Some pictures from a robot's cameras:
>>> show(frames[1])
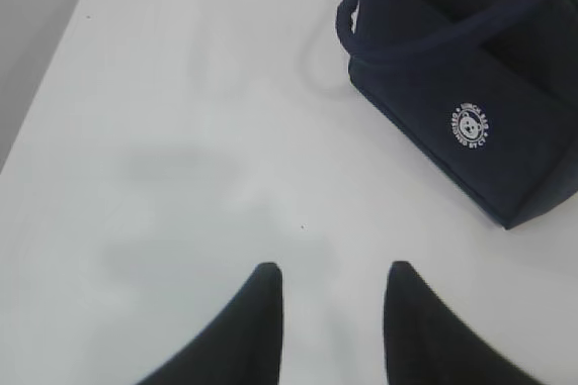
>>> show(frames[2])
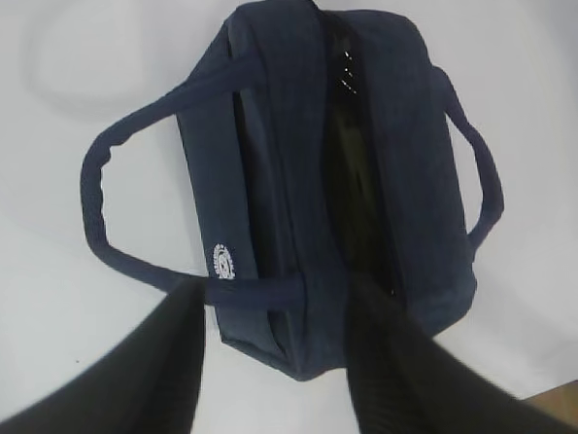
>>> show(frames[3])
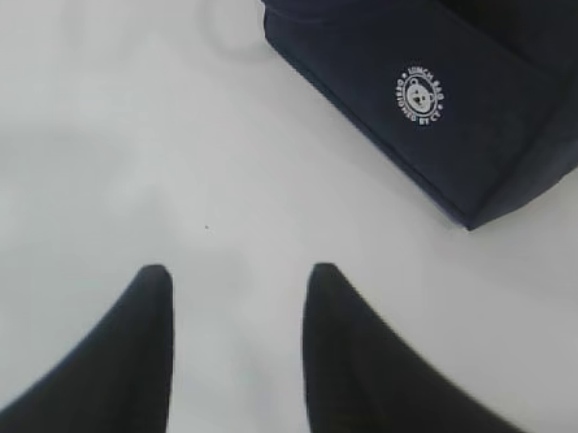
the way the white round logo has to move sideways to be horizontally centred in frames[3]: left.
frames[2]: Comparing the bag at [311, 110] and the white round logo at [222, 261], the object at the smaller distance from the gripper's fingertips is the bag.
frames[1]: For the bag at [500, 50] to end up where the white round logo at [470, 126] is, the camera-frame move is 0.3 centimetres left, 4.4 centimetres down and 5.2 centimetres forward.
